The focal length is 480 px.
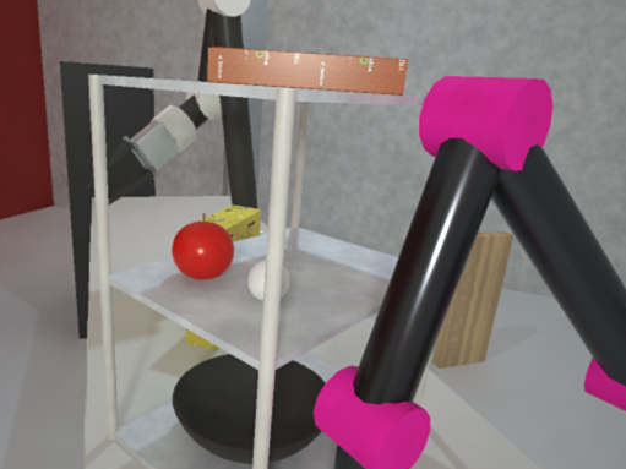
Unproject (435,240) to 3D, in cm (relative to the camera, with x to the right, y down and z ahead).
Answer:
(8.6, 0.4, 35.1)

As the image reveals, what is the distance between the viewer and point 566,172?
261.3cm

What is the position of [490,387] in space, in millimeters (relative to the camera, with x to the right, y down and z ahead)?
(653, 569, 1843)

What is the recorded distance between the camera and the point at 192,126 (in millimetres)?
849

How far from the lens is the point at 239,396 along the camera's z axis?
61.2cm

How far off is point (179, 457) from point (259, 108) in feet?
5.681

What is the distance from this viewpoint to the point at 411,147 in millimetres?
2797

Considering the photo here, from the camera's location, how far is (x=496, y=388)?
6.036 feet

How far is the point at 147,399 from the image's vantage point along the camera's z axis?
61.3 centimetres

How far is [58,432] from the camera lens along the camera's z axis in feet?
4.430

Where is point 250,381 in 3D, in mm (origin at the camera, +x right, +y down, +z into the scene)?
(-83, 193, 625)

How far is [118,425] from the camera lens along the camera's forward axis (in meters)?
0.540

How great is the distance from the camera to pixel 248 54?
428mm
